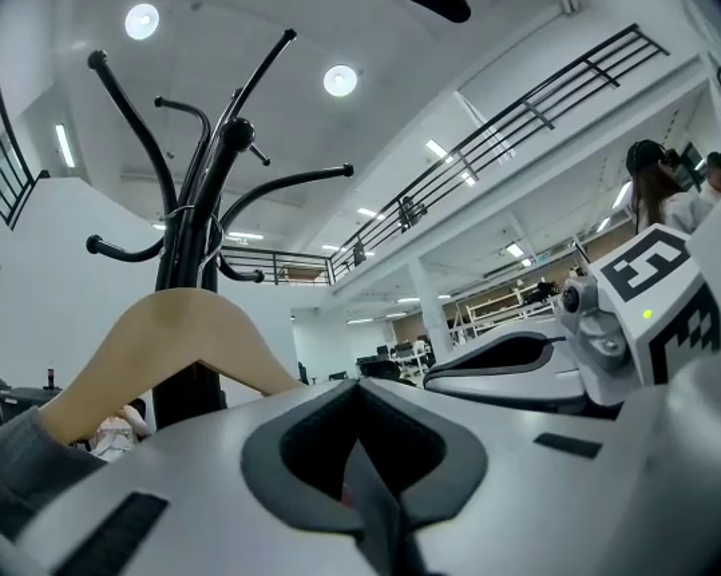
Between the spot at (384, 118) and the spot at (199, 166), the object deeper in the scene is the spot at (384, 118).
The spot at (245, 114) has a depth from the camera of two hundred ninety-five centimetres.
The spot at (352, 127) and the spot at (384, 118) are seventy-six centimetres apart.
